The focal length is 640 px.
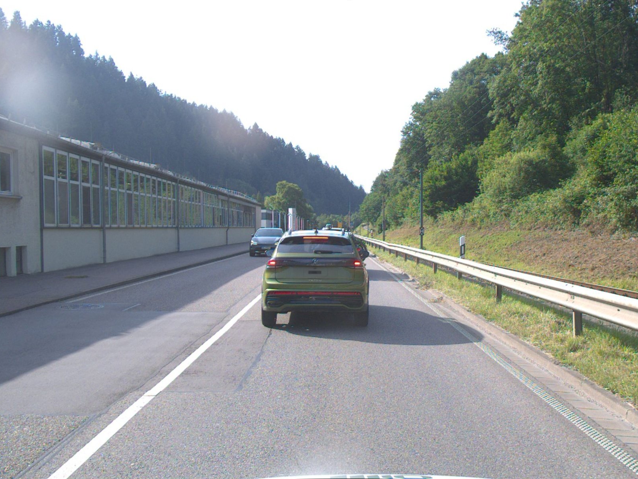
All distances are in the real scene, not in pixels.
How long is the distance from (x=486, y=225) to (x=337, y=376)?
54.9 metres

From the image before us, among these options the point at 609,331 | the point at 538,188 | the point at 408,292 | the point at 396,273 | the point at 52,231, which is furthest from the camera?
the point at 538,188

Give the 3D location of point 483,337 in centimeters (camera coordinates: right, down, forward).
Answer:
(240, 137, 932)

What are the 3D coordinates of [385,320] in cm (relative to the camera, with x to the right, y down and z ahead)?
(115, 133, 1107)

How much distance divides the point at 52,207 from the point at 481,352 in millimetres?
16848

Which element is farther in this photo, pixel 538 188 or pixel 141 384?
pixel 538 188

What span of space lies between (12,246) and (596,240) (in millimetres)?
27094

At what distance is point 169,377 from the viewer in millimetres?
6673

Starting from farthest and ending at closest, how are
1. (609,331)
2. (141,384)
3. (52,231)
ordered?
(52,231)
(609,331)
(141,384)

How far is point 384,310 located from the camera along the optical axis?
40.6ft

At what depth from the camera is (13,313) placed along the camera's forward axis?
37.6 feet

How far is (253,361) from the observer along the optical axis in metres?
7.55

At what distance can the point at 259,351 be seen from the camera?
8.21m

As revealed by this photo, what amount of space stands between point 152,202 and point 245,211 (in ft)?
108

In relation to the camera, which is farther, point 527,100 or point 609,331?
point 527,100

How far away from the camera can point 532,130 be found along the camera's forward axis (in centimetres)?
7184

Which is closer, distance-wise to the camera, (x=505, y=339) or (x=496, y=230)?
(x=505, y=339)

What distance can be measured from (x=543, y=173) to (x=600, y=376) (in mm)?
50725

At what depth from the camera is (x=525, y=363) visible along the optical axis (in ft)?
24.7

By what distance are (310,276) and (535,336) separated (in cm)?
328

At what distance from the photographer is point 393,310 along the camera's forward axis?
12.3 m

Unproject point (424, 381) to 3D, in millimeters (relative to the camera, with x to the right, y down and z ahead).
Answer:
(1090, 1396, 6631)

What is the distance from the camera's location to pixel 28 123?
20.1 meters
